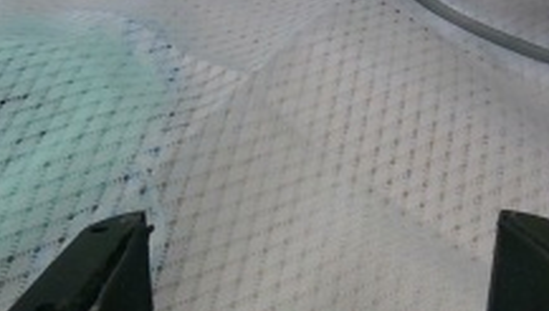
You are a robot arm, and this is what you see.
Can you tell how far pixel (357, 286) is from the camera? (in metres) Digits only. 0.17
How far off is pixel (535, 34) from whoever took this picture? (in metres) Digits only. 0.25
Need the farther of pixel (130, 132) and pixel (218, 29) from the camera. pixel (218, 29)
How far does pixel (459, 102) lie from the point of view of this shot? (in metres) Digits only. 0.22
